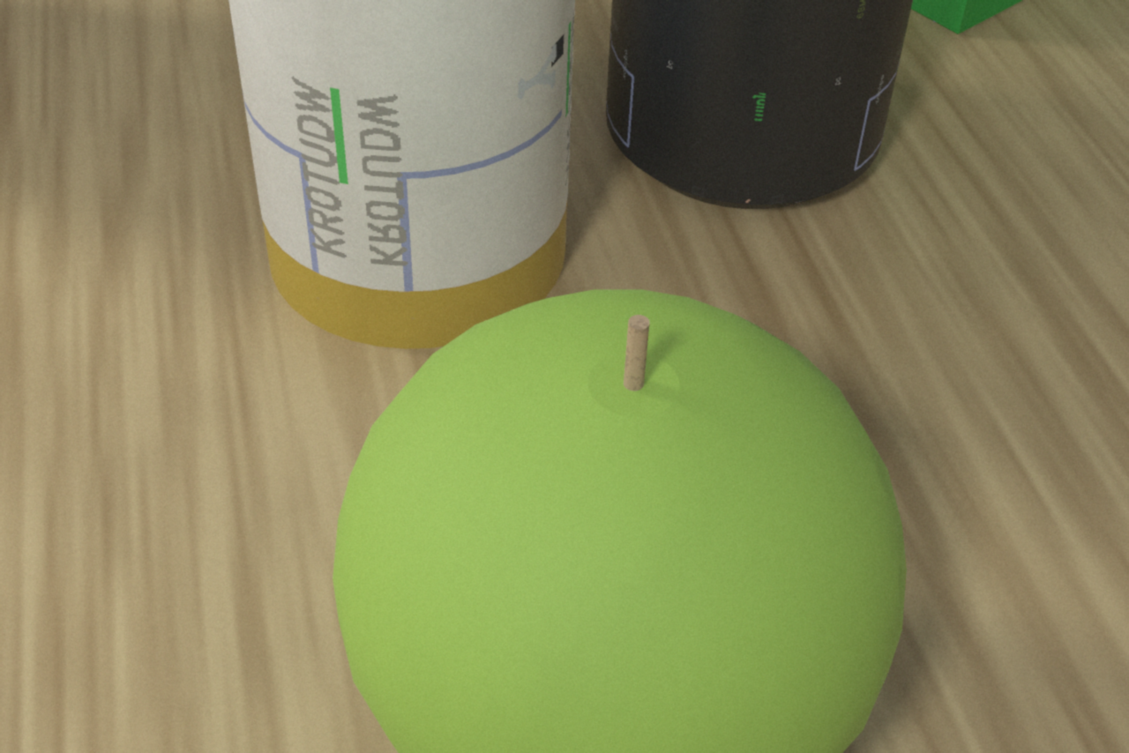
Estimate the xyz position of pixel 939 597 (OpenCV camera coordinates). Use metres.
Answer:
(0.063, 0.037, 0.245)

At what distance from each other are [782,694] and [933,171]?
7.41 inches

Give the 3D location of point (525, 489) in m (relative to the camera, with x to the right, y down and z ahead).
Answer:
(-0.005, 0.013, 0.170)

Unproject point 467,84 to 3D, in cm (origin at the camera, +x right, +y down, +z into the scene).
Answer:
(-1.6, -4.9, 24.4)

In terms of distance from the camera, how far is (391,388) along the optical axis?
0.906 ft

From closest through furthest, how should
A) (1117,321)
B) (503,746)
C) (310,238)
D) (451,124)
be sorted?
(503,746)
(451,124)
(310,238)
(1117,321)

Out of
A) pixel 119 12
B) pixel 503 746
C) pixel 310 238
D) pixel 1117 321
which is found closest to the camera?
pixel 503 746

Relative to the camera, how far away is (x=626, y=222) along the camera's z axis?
313 millimetres

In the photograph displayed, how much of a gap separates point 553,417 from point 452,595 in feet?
0.079

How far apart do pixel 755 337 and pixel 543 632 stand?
0.167ft

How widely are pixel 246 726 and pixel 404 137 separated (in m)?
0.100

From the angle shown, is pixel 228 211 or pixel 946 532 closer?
pixel 946 532

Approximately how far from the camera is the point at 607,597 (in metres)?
0.165

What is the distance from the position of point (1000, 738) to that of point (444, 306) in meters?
0.125

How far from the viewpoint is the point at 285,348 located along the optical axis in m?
0.283

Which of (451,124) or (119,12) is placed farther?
(119,12)

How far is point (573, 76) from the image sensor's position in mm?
352

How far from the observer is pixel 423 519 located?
17.5cm

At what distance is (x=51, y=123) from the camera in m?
0.333

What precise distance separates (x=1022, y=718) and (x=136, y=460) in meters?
0.157

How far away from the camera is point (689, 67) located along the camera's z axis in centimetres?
29.1

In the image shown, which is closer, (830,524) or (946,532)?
(830,524)

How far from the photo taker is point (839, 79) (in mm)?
291
